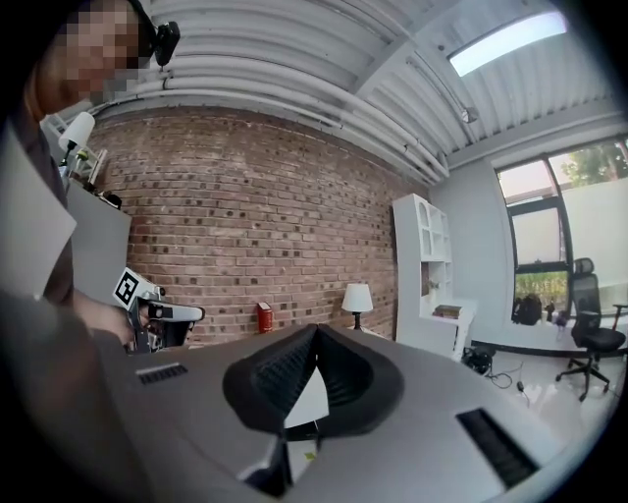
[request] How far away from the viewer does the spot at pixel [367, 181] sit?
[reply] It's about 1.41 meters away.
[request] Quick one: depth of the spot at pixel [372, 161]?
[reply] It's 1.50 meters away.
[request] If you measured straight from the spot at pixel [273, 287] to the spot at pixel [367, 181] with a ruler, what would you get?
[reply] Close to 1.35 meters.
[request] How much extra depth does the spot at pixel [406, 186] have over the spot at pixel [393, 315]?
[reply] I'd say 0.37 meters.
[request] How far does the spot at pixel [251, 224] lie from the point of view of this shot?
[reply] Approximately 0.89 meters.
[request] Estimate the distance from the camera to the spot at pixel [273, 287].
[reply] 0.92 meters from the camera.
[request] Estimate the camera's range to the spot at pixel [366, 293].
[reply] It's about 0.96 meters away.
